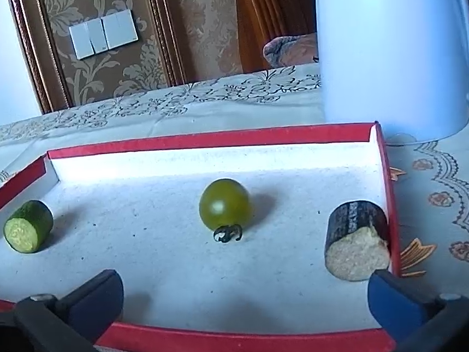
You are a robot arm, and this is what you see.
Question: If this photo were rotated 90 degrees counterclockwise, would the cucumber stub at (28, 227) end up below or above the green tomato at (225, 207)?
A) above
B) below
Answer: B)

Question: If the green tomato at (225, 207) stays put and the cucumber stub is nudged sideways toward it, is the cucumber stub nudged right or left?
A) right
B) left
Answer: A)

